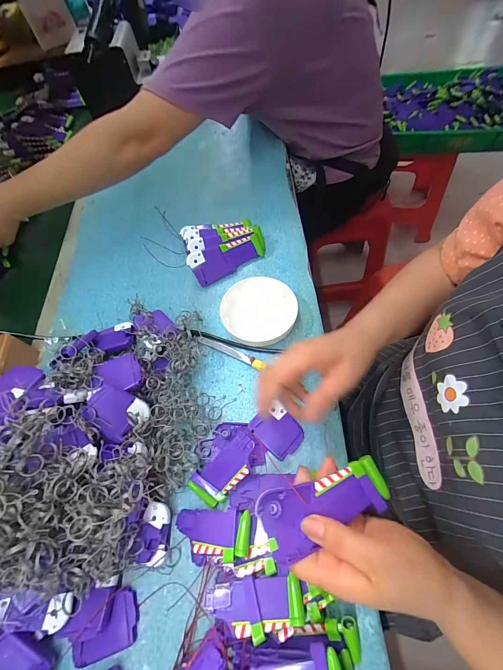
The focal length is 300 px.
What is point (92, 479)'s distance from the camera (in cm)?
29.2

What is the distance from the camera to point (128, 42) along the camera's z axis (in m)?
0.64

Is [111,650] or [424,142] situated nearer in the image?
[111,650]

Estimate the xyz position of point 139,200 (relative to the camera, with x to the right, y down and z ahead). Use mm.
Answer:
(-207, -248, 557)

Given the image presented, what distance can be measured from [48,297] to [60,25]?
851mm

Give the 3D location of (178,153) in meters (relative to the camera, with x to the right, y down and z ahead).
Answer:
(-0.127, -0.314, 0.519)

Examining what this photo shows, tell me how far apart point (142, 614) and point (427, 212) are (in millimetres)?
1521

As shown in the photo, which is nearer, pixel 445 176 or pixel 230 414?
pixel 230 414

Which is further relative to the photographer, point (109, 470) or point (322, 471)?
point (109, 470)

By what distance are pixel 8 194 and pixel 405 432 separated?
24.71 inches

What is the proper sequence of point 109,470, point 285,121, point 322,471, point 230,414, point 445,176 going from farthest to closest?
point 445,176 → point 285,121 → point 230,414 → point 109,470 → point 322,471

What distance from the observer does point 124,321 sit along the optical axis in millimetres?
455

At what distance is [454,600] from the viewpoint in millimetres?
206

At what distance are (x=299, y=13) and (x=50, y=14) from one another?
72.1cm

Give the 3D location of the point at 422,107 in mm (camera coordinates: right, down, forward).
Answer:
(564, -751, 991)

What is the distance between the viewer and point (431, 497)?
0.30m

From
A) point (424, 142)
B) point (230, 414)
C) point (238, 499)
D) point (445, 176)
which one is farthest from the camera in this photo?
point (445, 176)

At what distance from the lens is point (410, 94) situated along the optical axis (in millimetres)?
1032

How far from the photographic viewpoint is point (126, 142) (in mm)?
459

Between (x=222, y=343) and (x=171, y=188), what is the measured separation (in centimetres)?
33.5

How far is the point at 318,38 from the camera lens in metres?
0.45

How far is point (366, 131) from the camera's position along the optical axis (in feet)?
2.10

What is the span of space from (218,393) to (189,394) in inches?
1.52
